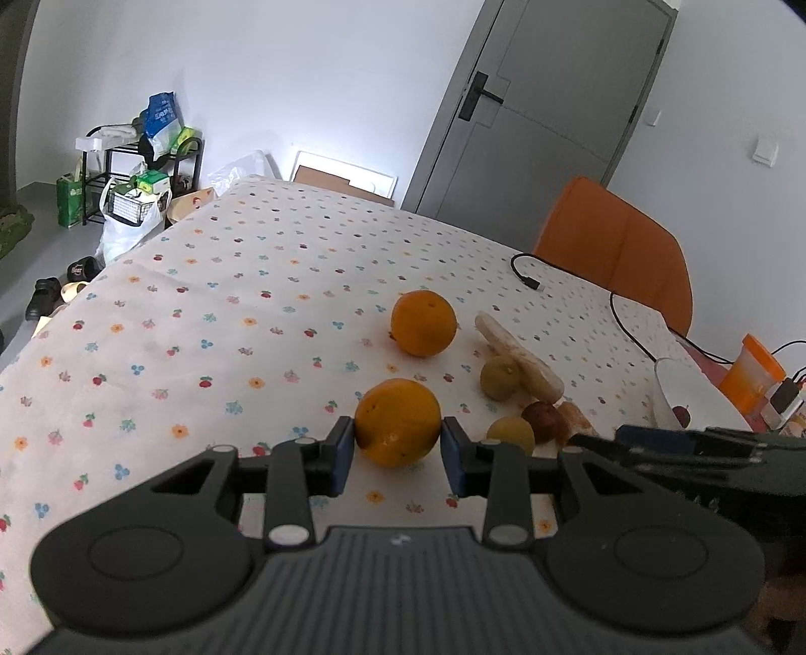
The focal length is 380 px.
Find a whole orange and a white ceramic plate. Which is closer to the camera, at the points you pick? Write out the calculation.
Whole orange: at (398, 417), depth ≈ 14.1 cm
White ceramic plate: at (681, 385), depth ≈ 31.3 cm
Comparison: 14.1 < 31.3
Closer to the camera: whole orange
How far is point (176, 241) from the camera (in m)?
0.250
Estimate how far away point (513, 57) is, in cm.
122.8
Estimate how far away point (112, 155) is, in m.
1.318
